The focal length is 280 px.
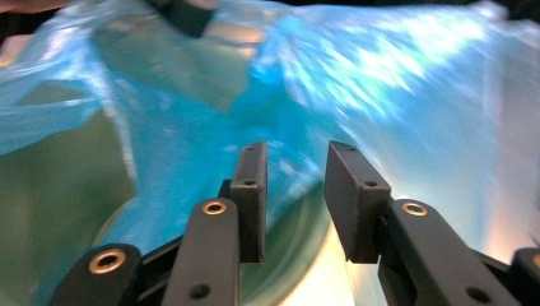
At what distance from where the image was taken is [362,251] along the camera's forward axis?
0.080 metres

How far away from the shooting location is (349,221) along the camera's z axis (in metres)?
0.082

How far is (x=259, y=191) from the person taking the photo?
0.073m

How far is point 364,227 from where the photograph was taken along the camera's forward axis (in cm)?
7.6

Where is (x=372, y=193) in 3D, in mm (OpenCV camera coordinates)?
(27, 11, 72)

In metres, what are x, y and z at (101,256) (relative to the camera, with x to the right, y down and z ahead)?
(-0.033, 0.021, 0.054)

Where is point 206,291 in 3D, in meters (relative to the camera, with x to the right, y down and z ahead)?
(-0.011, 0.024, 0.047)

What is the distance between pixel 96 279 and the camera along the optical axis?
4.9 cm

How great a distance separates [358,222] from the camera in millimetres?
76

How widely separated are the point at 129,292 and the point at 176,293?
0.011 metres

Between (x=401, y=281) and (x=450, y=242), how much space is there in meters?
0.015

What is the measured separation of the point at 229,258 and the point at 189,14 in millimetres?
102

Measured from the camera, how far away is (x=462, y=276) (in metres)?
0.047

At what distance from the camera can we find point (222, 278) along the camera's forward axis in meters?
0.048

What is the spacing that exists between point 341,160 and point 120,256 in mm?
67

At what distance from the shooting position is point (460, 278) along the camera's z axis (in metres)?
0.047
